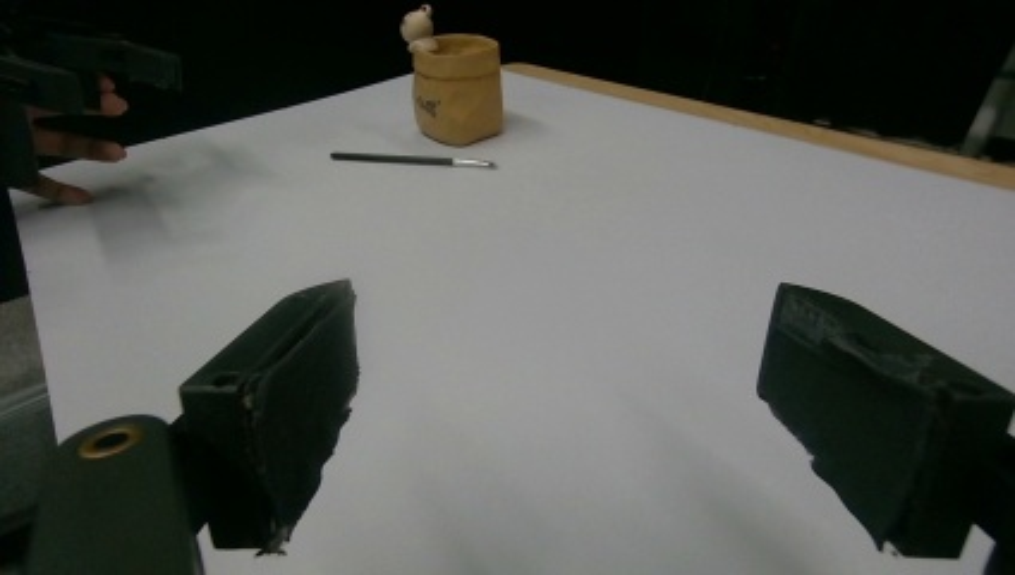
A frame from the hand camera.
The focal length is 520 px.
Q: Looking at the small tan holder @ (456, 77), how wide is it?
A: approx. 7.3 centimetres
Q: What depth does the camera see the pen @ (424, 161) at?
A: approx. 42.5 centimetres
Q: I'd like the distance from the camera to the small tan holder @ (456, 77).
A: approx. 41.7 centimetres
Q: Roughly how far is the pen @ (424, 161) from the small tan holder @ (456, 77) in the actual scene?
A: approx. 7.1 centimetres
